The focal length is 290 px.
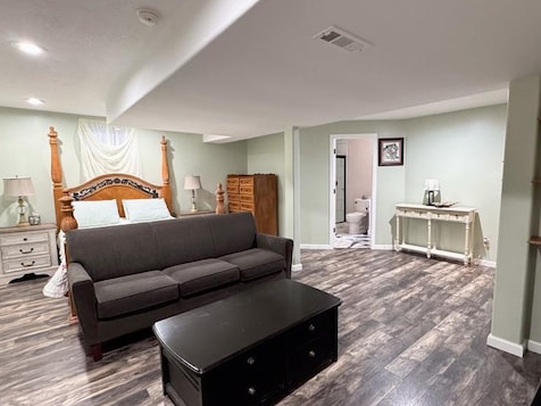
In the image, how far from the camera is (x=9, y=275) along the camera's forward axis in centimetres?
426

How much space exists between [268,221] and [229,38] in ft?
13.2

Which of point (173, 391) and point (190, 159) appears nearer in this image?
point (173, 391)

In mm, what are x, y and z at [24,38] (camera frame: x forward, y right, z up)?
(2225, -1651, 1119)

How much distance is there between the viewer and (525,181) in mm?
1957

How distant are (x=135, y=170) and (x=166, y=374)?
412cm

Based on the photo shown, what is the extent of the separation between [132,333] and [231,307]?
120cm

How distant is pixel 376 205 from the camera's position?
519 centimetres

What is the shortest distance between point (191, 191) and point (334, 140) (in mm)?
2905

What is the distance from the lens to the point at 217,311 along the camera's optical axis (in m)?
2.04

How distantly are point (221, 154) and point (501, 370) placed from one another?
5488 millimetres

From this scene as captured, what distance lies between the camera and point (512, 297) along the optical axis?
207cm

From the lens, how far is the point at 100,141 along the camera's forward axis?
505cm

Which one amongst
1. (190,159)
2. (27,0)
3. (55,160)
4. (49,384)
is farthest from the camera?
(190,159)

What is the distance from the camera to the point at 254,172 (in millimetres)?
6391

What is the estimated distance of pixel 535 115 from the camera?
1883 mm

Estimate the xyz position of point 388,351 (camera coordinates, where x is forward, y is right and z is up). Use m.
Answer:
(2.21, 0.94, -1.18)

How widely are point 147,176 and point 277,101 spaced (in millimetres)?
3589

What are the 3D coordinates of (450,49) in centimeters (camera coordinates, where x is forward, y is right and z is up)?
(151, 99, 84)

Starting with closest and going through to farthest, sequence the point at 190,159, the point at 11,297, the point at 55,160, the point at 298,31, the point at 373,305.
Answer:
the point at 298,31
the point at 373,305
the point at 11,297
the point at 55,160
the point at 190,159

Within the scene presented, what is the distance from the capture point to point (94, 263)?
9.45 feet

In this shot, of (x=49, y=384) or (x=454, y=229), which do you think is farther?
(x=454, y=229)

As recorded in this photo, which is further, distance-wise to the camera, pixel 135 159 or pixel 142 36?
pixel 135 159
